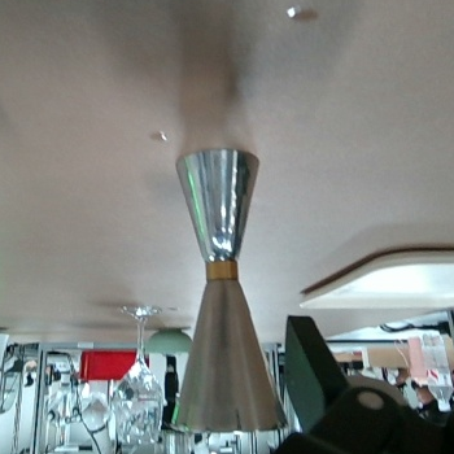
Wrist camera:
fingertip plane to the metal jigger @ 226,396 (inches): 0.7
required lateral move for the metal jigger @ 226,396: right
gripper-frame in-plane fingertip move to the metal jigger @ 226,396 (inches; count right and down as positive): (1.2, 1.1)
